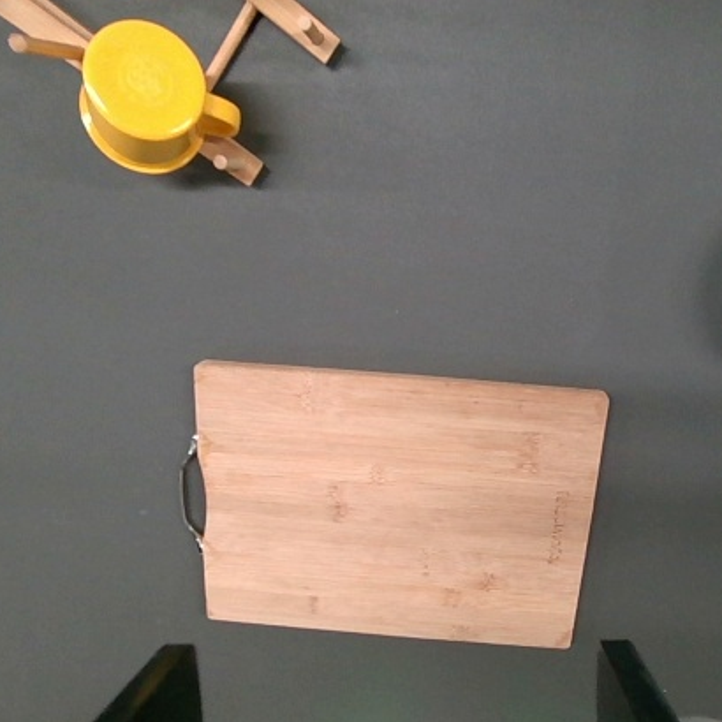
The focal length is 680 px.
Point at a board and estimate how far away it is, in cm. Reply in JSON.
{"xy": [400, 502], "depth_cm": 57.3}
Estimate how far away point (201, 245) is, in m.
0.525
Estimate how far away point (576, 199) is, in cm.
50.6
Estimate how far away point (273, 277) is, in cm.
53.1
